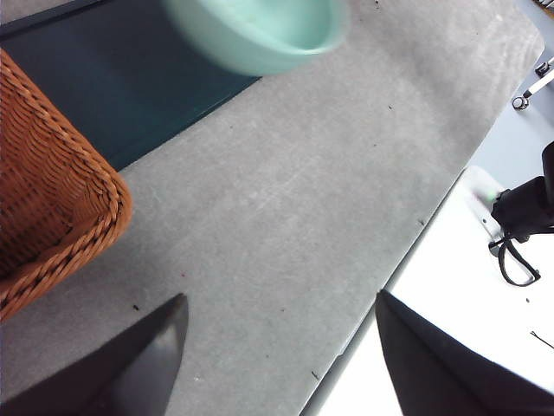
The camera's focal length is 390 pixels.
- can u tell if the basket at (64, 199) is left or right of gripper
- Left.
- Give the depth of the basket at (64, 199) relative to the camera. Roughly is fine. Don't use digits.
- Twenty-nine centimetres.
